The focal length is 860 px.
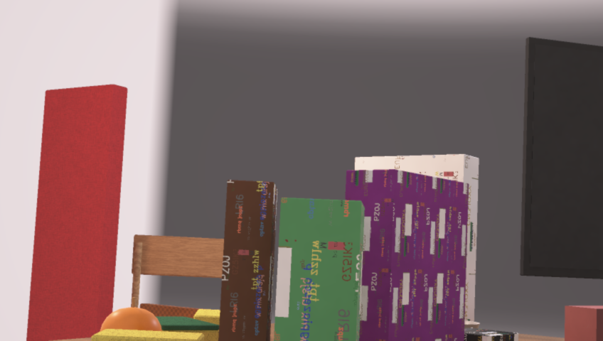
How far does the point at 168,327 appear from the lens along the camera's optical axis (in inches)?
37.49

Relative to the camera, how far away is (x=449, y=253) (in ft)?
3.021

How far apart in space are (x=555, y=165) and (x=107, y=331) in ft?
2.051

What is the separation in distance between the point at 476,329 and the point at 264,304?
50.8 cm

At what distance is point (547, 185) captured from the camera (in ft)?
3.681

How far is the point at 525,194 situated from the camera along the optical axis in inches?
43.80

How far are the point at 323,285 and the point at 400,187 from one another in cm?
21.2

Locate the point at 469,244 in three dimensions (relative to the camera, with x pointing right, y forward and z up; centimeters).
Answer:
(27.8, 142.5, -12.2)

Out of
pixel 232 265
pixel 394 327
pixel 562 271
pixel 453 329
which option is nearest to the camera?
pixel 232 265

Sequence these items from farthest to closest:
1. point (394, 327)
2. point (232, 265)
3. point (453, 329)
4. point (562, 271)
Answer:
point (562, 271) → point (453, 329) → point (394, 327) → point (232, 265)

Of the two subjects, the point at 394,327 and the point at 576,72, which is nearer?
the point at 394,327

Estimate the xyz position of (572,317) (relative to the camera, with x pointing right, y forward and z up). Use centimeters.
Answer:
(40.5, 129.2, -22.0)

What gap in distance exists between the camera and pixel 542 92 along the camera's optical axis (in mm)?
1130

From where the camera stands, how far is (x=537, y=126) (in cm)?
112.4

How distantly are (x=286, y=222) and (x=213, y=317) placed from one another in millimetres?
489

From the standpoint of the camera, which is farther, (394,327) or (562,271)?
(562,271)

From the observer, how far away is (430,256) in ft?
2.920

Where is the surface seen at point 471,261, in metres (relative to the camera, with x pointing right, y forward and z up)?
(0.281, 1.428, -0.150)

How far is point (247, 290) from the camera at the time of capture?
720 mm

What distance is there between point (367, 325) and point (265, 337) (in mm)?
156

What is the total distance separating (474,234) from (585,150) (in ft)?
1.112

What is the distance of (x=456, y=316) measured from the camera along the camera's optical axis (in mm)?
930

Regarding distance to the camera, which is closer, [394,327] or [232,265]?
[232,265]
